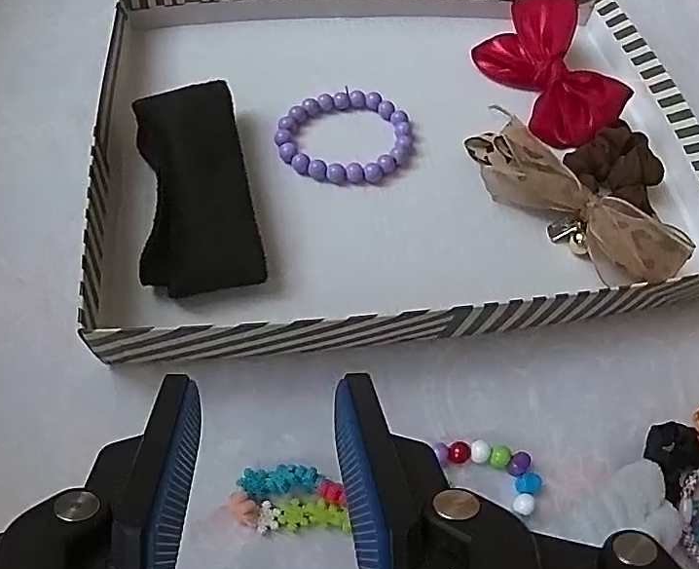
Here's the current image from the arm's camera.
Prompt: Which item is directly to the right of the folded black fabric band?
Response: a purple beaded bracelet

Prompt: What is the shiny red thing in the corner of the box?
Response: a satin-like bow

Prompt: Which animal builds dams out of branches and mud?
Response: a beaver

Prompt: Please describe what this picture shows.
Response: A gripper is in front of a shallow box with striped sides that holds hair bows, a beaded bracelet and a black fabric band, with more colorful accessories lying outside it.

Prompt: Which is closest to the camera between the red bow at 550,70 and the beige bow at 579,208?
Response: The beige bow.

